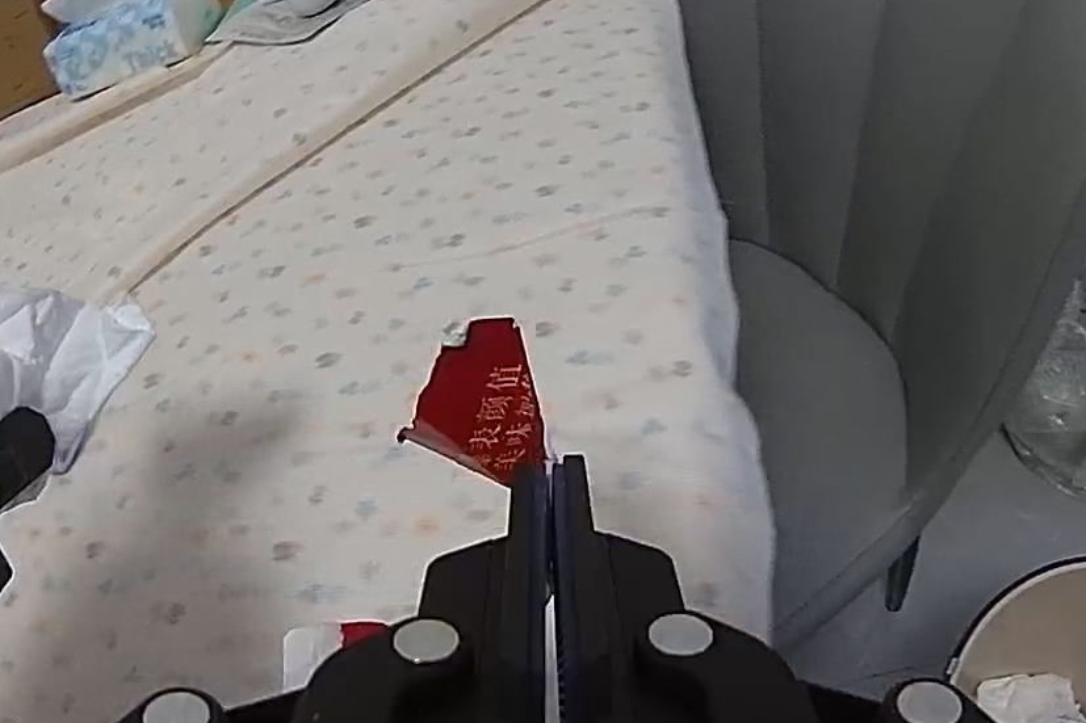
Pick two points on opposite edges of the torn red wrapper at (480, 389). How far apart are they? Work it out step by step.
Real size ~ 1.9 cm
Edge pixels: (434, 369), (540, 415)
Apparent size = sqrt((540 - 434)**2 + (415 - 369)**2) = 116 px
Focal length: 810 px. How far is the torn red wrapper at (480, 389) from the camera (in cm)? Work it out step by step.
Distance from the camera = focal length * real size / apparent size = 810 * 1.9 / 116 = 13.3 cm
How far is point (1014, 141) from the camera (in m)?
0.409
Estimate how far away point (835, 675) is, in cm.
81.3
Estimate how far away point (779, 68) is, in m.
0.636
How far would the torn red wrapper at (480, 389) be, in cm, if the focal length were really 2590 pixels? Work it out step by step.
Distance from the camera = focal length * real size / apparent size = 2590 * 1.9 / 116 = 42.4 cm
